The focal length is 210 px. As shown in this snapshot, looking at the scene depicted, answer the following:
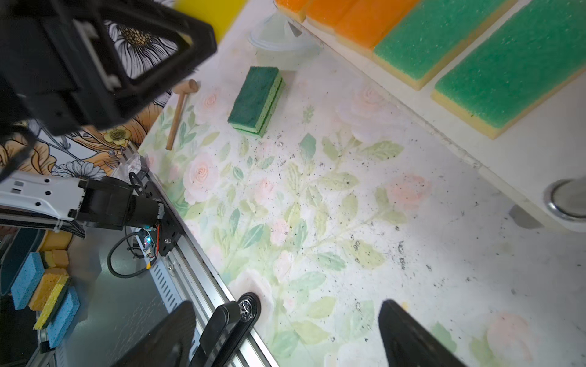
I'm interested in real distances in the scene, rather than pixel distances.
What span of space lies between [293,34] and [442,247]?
0.45 meters

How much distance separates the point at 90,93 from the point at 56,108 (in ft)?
0.05

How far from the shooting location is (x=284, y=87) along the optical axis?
0.41 metres

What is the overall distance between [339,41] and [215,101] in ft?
1.07

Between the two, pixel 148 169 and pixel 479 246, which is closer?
pixel 479 246

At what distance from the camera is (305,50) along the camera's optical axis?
407 millimetres

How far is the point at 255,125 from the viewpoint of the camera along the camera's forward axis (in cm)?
36.6

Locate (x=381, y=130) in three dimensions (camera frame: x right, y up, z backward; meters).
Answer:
(0.137, 0.086, -0.298)

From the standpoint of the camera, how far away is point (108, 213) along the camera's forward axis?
1.167ft

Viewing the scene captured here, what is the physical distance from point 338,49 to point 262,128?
0.571ft

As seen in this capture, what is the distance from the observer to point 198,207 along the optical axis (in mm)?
432

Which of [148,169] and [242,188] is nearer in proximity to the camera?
[242,188]

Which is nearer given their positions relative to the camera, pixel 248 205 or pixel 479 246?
pixel 479 246

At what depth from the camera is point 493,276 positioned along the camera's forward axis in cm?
21.0

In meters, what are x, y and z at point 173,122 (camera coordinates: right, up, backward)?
(-0.298, 0.174, -0.535)

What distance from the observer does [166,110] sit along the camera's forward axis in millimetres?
595

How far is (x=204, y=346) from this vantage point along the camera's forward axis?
274 mm

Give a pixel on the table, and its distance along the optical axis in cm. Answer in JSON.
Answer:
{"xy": [316, 222], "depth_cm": 30.8}
